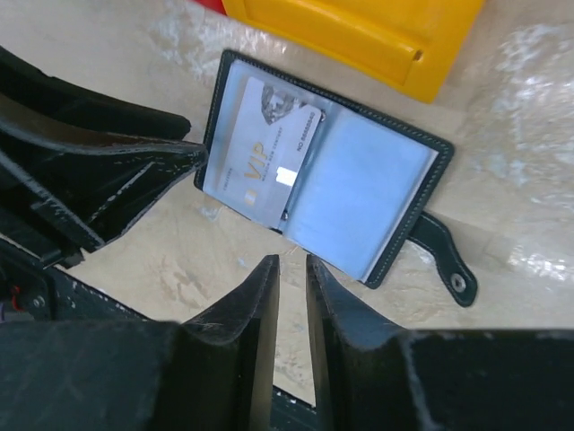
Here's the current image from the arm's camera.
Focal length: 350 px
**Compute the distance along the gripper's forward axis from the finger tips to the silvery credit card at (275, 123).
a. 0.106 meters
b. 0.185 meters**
a

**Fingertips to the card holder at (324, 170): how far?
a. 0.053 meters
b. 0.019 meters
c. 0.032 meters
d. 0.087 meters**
d

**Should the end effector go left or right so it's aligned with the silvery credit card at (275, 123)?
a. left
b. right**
a

